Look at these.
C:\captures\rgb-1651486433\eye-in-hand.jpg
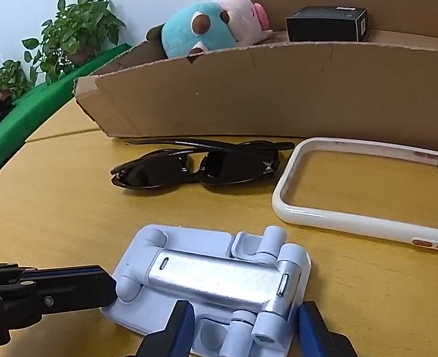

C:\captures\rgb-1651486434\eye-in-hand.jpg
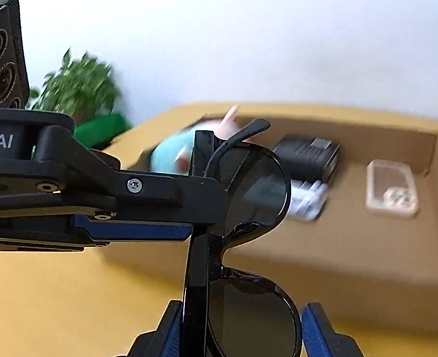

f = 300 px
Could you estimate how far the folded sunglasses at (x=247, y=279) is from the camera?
~4.9 inches.

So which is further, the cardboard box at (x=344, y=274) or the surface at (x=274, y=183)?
The cardboard box at (x=344, y=274).

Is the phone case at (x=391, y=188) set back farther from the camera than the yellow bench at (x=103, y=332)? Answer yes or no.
Yes.

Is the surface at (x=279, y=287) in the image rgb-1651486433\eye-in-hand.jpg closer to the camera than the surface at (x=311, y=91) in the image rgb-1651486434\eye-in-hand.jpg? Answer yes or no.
Yes.

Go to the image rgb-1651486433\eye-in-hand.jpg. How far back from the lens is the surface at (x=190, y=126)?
~10.2 inches.

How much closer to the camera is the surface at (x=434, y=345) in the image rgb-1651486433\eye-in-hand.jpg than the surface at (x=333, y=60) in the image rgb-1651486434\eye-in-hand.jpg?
30.1 inches.

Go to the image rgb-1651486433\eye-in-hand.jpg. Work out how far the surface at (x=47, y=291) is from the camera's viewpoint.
~4.6 inches.

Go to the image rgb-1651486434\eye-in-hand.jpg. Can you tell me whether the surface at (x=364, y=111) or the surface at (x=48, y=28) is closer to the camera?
The surface at (x=364, y=111).

